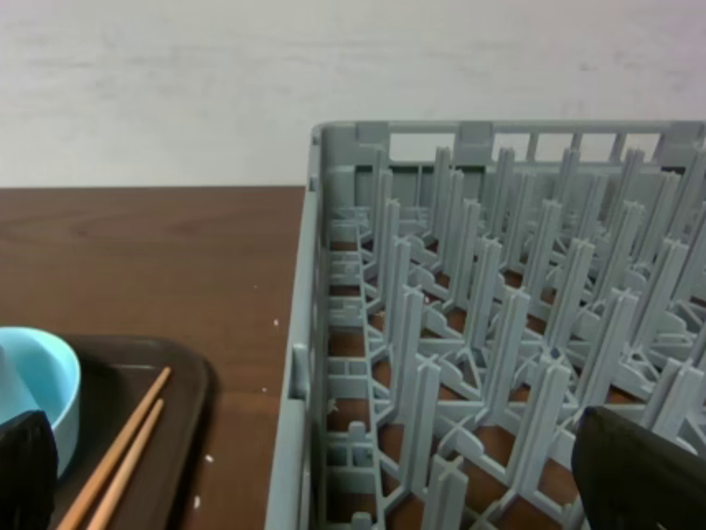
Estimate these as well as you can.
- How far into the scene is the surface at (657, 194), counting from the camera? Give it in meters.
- 0.444 m
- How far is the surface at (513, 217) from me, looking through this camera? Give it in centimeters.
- 46.8 cm
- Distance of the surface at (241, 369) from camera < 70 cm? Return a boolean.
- True
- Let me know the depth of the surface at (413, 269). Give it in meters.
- 0.428 m
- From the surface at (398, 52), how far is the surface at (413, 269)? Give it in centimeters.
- 24.7 cm
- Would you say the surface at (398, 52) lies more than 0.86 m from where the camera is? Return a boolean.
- False
